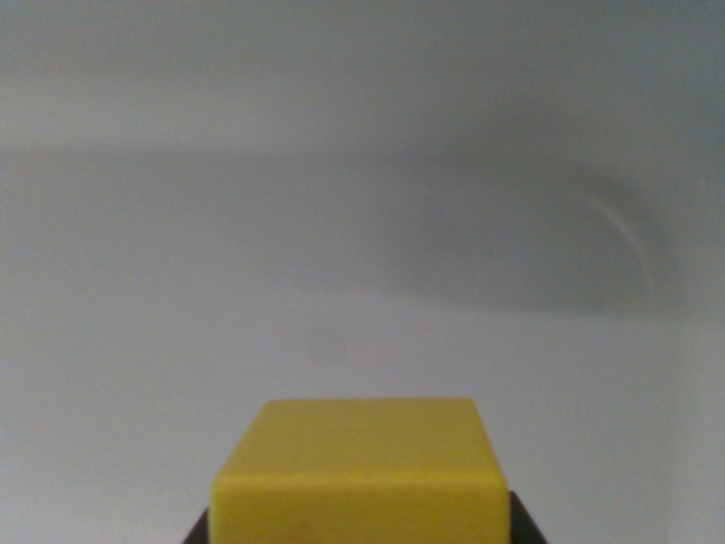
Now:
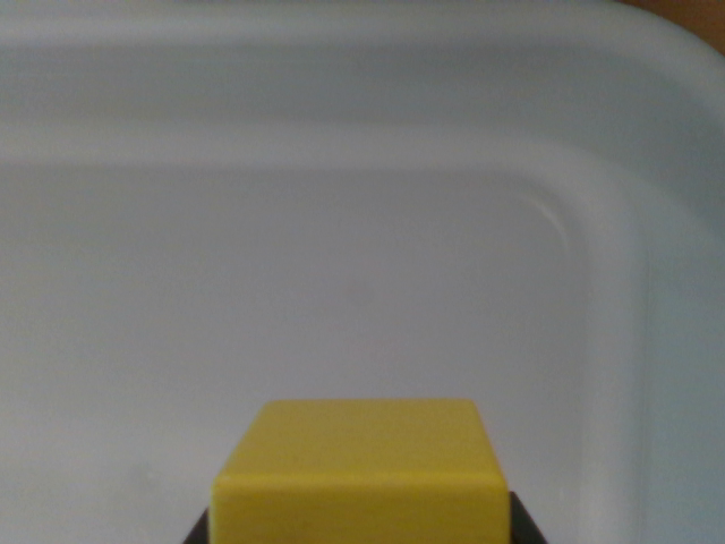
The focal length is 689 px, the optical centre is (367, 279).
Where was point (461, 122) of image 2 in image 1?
[483, 68]
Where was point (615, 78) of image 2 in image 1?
out of view
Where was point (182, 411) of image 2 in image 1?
[49, 519]
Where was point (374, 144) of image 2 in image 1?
[343, 103]
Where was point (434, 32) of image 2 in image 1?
out of view
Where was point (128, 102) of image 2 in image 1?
out of view
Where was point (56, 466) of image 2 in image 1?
out of view
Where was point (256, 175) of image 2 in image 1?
[158, 152]
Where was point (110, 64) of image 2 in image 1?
out of view
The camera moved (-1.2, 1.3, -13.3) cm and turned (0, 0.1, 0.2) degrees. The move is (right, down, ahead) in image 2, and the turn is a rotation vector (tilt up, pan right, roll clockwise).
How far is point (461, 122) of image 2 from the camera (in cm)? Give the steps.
Match in image 1: (483, 68)
Lens distortion: small
Corrected for the turn = (483, 68) rotated by (0, -0.1, -0.2) degrees = (481, 68)
Disparity in y = 68 - 122 = -54 px
Pixels from centre = 68 - 279 = -211 px
Depth = (focal length · move down - pixels from centre · move ahead) / disparity = (689 · 1.3 - (-211) · (-13.3)) / (-54) = (895.7 - 2806.3) / (-54) = -1910.6 / (-54) = 35.4 cm
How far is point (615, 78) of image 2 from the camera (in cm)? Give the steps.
Match in image 1: out of view, so can't triangulate
Depth ≈ 34.3 cm
